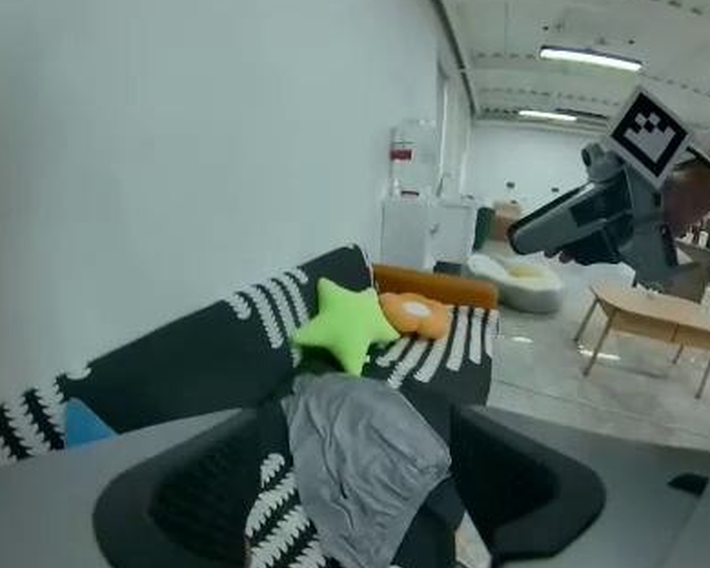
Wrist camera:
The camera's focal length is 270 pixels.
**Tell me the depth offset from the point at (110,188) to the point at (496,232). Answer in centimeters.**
437.8

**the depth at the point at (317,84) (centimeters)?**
91.3

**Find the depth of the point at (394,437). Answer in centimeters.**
62.9

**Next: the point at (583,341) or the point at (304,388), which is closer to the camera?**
point at (304,388)

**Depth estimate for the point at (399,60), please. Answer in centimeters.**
157.3

